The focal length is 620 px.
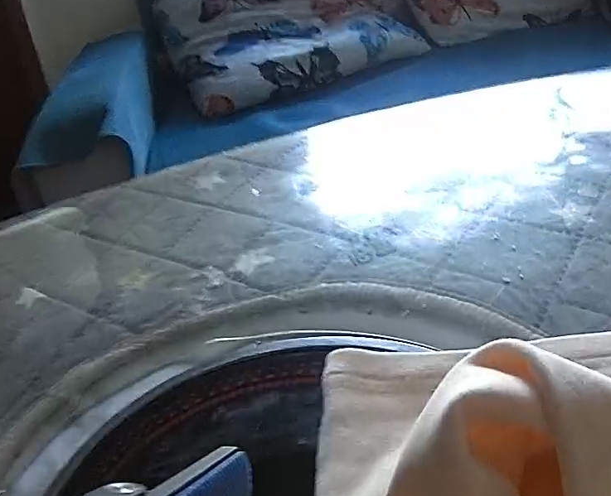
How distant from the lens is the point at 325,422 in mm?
227

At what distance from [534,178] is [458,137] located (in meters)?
0.075

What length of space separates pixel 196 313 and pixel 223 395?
6.1 centimetres

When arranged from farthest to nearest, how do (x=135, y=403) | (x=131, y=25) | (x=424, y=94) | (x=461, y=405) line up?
(x=131, y=25)
(x=424, y=94)
(x=135, y=403)
(x=461, y=405)

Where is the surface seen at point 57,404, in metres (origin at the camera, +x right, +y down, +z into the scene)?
(-0.128, 0.074, 0.285)

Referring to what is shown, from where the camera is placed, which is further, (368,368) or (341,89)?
(341,89)

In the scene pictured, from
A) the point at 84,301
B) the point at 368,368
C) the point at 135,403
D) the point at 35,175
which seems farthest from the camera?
the point at 35,175

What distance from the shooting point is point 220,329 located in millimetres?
301

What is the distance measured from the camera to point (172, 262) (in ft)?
1.176

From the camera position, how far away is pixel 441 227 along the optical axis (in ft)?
1.065

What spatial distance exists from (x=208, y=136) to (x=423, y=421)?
3.991 feet

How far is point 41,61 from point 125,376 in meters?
1.749

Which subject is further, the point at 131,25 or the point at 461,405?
the point at 131,25

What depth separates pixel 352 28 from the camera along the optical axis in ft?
4.957

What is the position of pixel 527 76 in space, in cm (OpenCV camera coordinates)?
(48.4, -39.7, 128.3)

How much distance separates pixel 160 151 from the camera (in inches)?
51.88

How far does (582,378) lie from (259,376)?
148 mm

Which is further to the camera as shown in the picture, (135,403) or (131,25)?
(131,25)

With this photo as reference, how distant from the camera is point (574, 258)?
279mm

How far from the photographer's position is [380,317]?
281mm

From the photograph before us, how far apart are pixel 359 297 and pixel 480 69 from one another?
1218 millimetres

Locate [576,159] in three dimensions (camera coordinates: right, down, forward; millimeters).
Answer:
(166, -58, 353)

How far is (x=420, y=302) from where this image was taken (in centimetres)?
28.1
